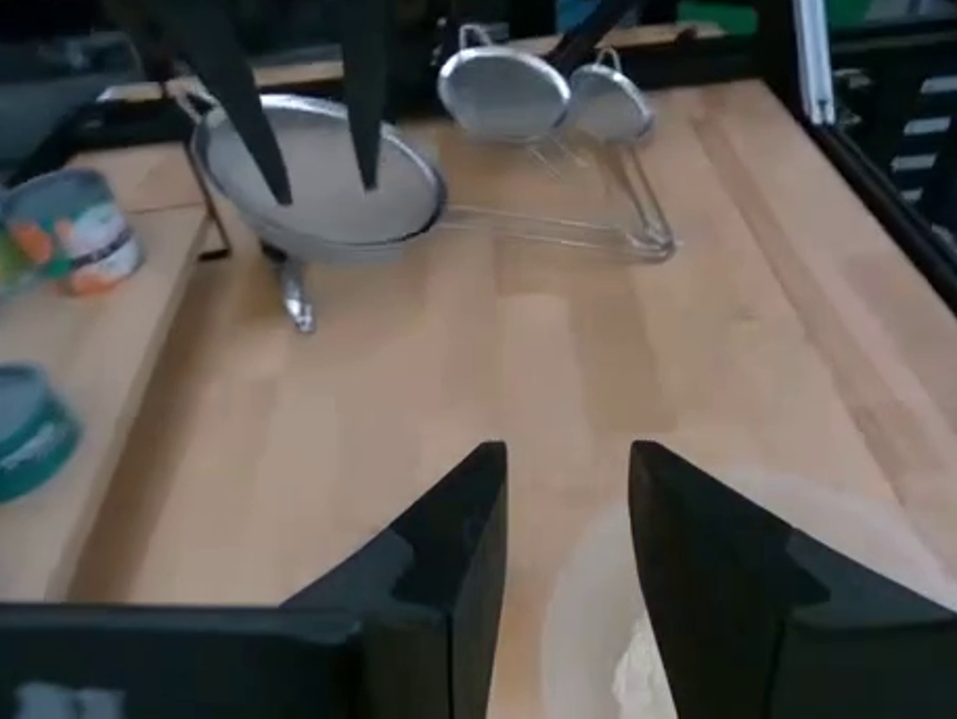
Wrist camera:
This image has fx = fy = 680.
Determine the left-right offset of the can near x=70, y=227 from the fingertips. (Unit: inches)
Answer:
left 10.8 in
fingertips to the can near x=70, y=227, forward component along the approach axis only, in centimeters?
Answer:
~31.1 cm
